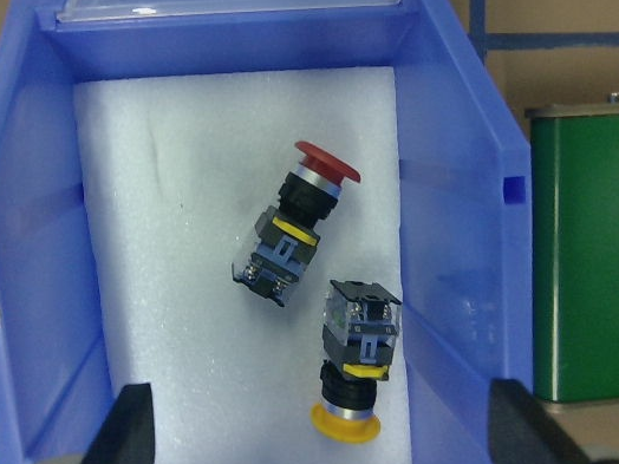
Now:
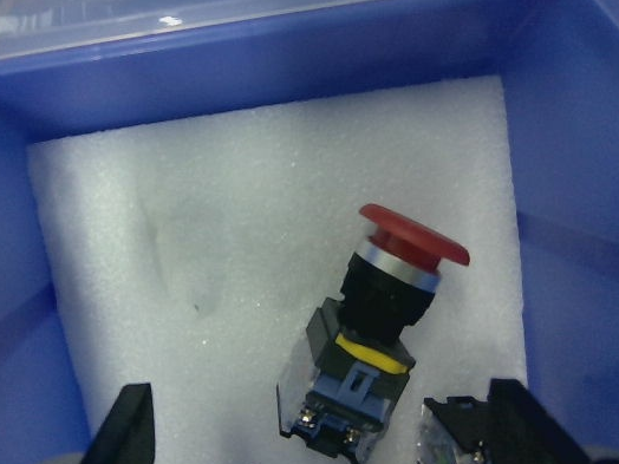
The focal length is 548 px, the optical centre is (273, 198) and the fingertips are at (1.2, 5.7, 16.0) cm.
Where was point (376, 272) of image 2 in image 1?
[301, 181]
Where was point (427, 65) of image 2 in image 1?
[345, 55]
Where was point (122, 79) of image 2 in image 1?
[149, 43]
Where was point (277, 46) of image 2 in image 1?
[249, 32]
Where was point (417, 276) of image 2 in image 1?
[327, 186]
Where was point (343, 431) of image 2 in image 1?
[273, 281]
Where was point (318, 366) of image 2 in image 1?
[260, 236]
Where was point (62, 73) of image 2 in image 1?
[112, 35]
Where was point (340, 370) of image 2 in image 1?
[274, 240]
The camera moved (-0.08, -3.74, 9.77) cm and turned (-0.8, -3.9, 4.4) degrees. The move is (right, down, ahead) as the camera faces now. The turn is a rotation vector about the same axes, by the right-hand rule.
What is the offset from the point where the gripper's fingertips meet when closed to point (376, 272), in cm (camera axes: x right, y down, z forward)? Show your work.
Match in image 1: (301, 181)
Lens distortion: small
Without the rotation = (301, 181) rotated by (0.8, 3.9, -4.4) degrees = (337, 170)
Shift in y = 170 − 272 = -102 px
Pixels from centre = 170 − 198 = -28 px
Depth = (focal length × move down − pixels from centre × move ahead) ÷ shift = (548 × (-3.74) − (-28) × 9.77) ÷ (-102) = (-2049.52 − (-273.56)) ÷ (-102) = -1775.96 ÷ (-102) = 17.4 cm
Right of the camera = (x − centre x) × depth ÷ focal length = (376 − 273) × 17.4 ÷ 548 = 3.3 cm
Down from the camera = (y − centre y) × depth ÷ focal length = (272 − 198) × 17.4 ÷ 548 = 2.3 cm
Offset = (right, down, depth) − fingertips = (3.3, 2.3, 17.4) − (1.2, 5.7, 16.0) = (2.1, -3.4, 1.4) cm
Between the fingers? no
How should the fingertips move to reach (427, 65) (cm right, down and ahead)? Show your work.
Match in image 1: (345, 55)
Lens distortion: small
Without the rotation = (345, 55) rotated by (0.8, 3.9, -4.4) degrees = (372, 39)
Shift in x = 372 − 427 = -55 px
Pixels from centre = 372 − 273 = 99 px
Depth = (focal length × move right − pixels from centre × move ahead) ÷ shift = (548 × (-0.08) − 99 × 9.77) ÷ (-55) = (-43.84 − 967.23) ÷ (-55) = -1011.07 ÷ (-55) = 18.4 cm
Right of the camera = (x − centre x) × depth ÷ focal length = (427 − 273) × 18.4 ÷ 548 = 5.2 cm
Down from the camera = (y − centre y) × depth ÷ focal length = (65 − 198) × 18.4 ÷ 548 = -4.5 cm
Offset = (right, down, depth) − fingertips = (5.2, -4.5, 18.4) − (1.2, 5.7, 16.0) = (4.0, -10.2, 2.4) cm
Between the fingers? no
